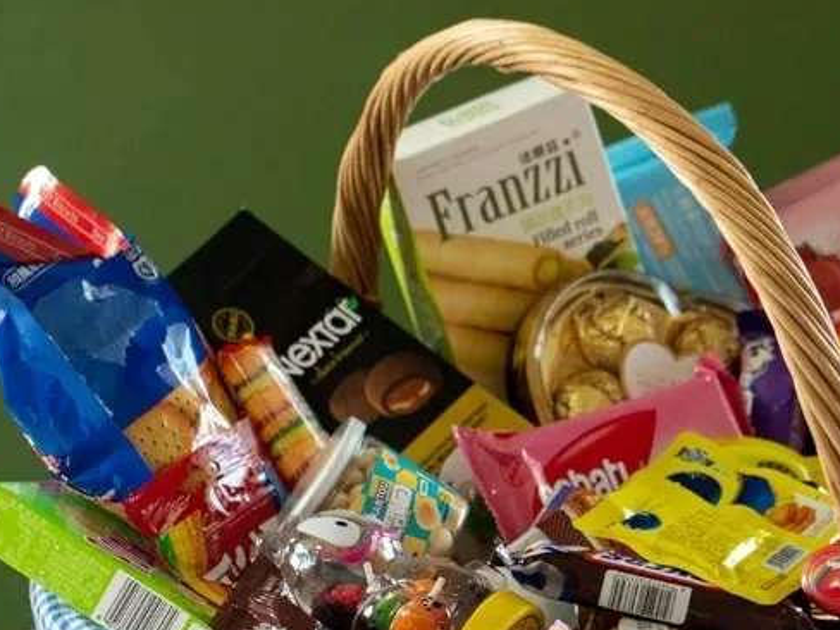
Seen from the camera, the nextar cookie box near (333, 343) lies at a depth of 5.7 feet.
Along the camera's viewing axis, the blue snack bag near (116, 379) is 5.4 feet out.
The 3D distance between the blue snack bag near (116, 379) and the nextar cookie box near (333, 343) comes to 0.4 feet.
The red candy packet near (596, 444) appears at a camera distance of 5.6 feet.
